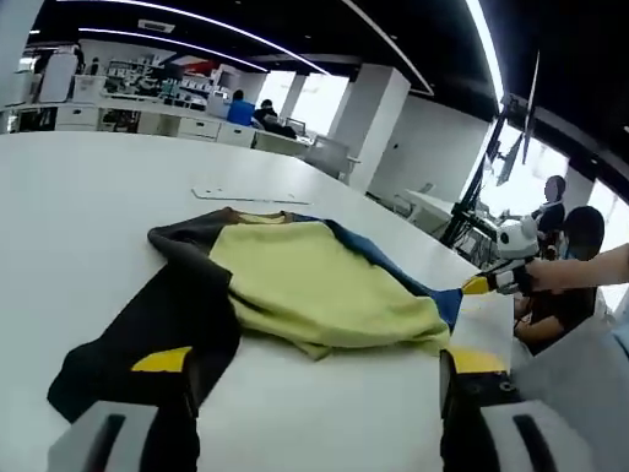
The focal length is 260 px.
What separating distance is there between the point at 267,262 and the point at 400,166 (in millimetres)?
5204

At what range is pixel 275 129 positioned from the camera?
2761 mm

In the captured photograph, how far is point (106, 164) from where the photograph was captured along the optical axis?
41.0 cm

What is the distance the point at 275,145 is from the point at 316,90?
3.680 meters

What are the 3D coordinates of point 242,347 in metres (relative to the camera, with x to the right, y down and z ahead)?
(-0.062, 0.094, 0.200)

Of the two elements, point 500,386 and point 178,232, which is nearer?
point 500,386

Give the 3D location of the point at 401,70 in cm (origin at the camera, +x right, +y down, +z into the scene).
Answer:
(158.2, -304.5, 384.4)

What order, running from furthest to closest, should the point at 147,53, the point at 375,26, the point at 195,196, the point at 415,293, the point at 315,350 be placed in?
the point at 147,53, the point at 375,26, the point at 195,196, the point at 415,293, the point at 315,350

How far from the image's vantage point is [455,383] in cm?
7.6

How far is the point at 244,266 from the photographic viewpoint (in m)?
0.296

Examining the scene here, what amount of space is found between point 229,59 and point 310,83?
239.6 cm

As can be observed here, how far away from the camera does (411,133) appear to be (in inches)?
187.59

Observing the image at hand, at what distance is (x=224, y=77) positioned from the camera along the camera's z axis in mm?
4240

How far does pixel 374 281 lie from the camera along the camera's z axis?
37.9cm

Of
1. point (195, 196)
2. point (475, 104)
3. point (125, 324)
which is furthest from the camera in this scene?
point (475, 104)

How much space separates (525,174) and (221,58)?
7.359 meters

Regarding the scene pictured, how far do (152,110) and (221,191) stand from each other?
197.7cm

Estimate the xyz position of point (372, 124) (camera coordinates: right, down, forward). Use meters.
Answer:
(0.979, -1.910, 4.060)

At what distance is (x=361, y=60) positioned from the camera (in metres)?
4.182

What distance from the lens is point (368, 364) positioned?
231mm

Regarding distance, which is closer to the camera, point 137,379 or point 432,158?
point 137,379

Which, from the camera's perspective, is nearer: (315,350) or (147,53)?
(315,350)

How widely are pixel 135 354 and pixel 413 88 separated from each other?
18.757ft
